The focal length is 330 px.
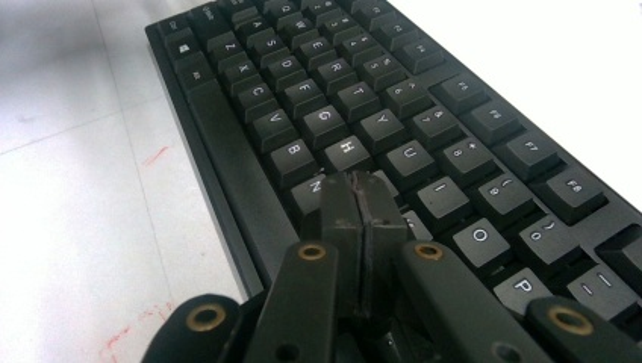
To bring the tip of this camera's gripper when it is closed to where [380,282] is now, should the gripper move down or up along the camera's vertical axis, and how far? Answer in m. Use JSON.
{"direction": "down", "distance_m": 0.017}

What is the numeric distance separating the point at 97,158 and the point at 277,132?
92 millimetres

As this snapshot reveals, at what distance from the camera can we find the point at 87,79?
0.611 ft

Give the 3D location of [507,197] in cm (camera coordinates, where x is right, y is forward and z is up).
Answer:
(6.4, 11.2, -0.6)

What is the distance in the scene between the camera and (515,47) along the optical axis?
183mm

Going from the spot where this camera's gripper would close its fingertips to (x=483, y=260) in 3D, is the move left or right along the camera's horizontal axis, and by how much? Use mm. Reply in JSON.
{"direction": "right", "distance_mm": 42}

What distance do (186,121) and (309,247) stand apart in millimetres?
104

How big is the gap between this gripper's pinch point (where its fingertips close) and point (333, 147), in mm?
25

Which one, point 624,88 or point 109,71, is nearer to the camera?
point 624,88

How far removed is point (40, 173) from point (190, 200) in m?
0.077

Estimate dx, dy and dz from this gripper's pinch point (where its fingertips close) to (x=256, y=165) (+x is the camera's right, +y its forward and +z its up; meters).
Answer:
(-0.034, 0.016, 0.013)

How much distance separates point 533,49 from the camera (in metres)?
0.182

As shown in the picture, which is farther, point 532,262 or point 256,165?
point 256,165

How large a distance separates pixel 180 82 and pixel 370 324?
0.452 feet

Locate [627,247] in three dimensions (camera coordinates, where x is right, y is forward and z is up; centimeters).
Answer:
(9.4, 10.0, -2.0)

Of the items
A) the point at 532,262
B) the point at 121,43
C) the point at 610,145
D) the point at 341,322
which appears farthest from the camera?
the point at 121,43

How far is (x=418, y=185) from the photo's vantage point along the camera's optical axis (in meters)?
0.120

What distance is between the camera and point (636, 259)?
98mm

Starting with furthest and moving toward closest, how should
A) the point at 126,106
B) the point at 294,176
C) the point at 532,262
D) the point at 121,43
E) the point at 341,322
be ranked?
the point at 121,43
the point at 126,106
the point at 294,176
the point at 532,262
the point at 341,322

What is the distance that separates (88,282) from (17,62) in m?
0.162

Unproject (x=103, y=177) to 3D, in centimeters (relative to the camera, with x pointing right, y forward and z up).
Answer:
(-10.0, 15.0, 0.1)

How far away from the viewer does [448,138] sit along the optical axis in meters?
0.128

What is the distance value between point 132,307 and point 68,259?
0.037 meters

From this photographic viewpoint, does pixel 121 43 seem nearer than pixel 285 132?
No

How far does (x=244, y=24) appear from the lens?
6.83 inches

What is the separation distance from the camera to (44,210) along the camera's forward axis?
0.468ft

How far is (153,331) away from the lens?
0.115m
